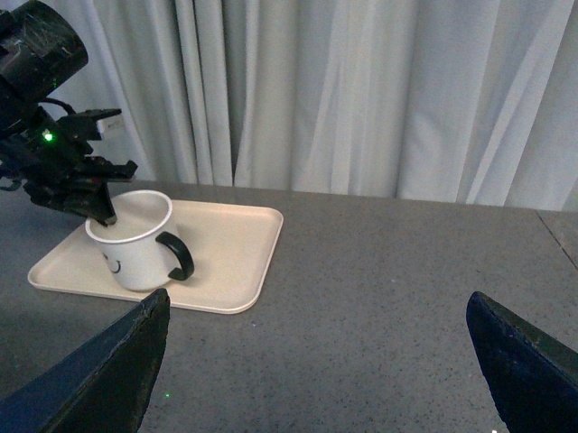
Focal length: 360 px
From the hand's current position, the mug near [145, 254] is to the left.
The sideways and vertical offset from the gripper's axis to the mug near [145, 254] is 17.1 centimeters left and 16.7 centimeters down.
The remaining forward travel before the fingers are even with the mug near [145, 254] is 25.6 centimeters.
